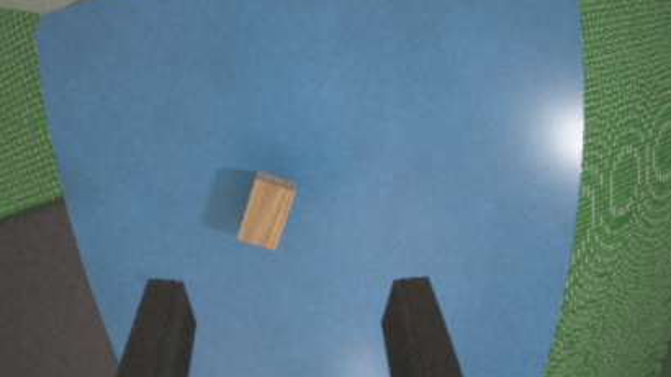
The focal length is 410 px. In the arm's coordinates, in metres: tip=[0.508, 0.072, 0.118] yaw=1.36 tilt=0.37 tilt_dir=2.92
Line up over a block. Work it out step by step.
Block: pixel (267, 210)
Spot straight below the gripper: (287, 208)
Offset right in the image ~ -0.009 m
Offset up in the image ~ -0.001 m
Image right, in the arm's axes = (cos(yaw), sin(yaw)) = (cos(1.36), sin(1.36)) = (0.209, 0.978)
Image up, in the arm's axes = (-sin(yaw), cos(yaw)) = (-0.978, 0.209)
Move = offset right * image right + offset up * image up = -0.009 * (0.209, 0.978) + (-0.001) * (-0.978, 0.209) = (-0.001, -0.009) m
Target = tip + move = (0.508, 0.072) + (-0.001, -0.009) = (0.507, 0.063) m
Distance to move = sqrt((-0.001)**2 + (-0.009)**2) = 0.009 m
Already lined up (within 0.02 m)? 0.009 < 0.02, so yes
